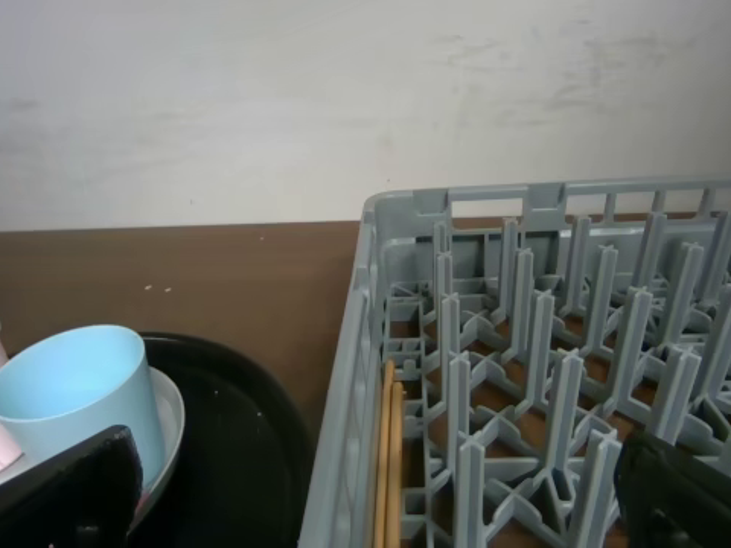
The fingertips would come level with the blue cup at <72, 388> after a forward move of 0.158 meters.
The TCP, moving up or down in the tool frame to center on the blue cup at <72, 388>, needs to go 0.108 meters down.
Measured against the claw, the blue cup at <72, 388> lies left.
